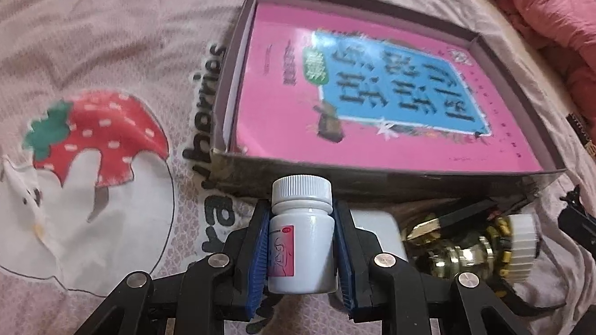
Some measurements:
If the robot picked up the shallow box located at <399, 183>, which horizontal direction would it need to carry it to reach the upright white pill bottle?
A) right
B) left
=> B) left
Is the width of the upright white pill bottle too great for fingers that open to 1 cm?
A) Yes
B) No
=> A) Yes
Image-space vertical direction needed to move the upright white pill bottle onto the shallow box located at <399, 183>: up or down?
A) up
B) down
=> A) up
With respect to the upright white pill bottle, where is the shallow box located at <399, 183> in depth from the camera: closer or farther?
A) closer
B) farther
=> B) farther
